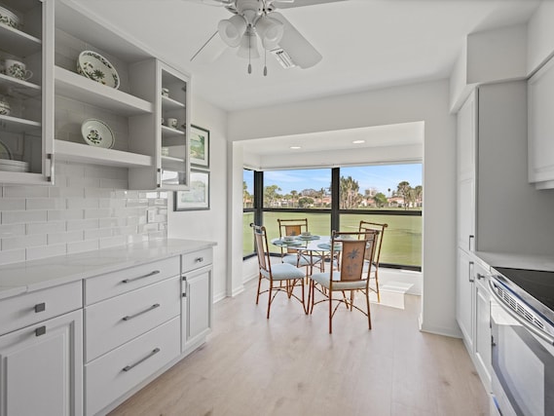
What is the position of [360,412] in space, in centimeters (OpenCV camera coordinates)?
(50, 123, 178)

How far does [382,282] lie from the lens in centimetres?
442

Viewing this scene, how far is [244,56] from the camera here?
5.32 ft

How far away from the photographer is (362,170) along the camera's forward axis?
4723 mm

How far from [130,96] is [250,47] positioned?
1066 mm

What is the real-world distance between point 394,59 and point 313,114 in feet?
3.55

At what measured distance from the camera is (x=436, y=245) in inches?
113

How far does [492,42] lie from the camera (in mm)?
2106

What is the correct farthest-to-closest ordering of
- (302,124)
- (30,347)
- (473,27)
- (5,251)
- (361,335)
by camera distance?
(302,124) → (361,335) → (473,27) → (5,251) → (30,347)

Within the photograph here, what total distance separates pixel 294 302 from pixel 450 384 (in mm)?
1917

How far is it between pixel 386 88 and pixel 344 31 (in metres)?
1.17

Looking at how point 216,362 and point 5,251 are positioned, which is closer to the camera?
point 5,251

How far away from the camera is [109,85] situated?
7.02 feet

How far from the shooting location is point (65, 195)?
2.01m

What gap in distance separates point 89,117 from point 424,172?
2.95m

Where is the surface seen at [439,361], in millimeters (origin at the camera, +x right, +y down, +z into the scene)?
(1287, 1220, 2351)

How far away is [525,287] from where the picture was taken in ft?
4.43

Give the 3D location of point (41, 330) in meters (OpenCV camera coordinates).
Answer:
(-1.10, 0.57, 1.37)

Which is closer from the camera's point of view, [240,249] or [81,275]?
[81,275]

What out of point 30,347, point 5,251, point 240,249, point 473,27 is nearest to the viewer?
point 30,347

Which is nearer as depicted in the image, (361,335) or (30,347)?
(30,347)

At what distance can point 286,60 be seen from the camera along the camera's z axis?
167 centimetres

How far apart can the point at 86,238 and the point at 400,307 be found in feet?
11.1
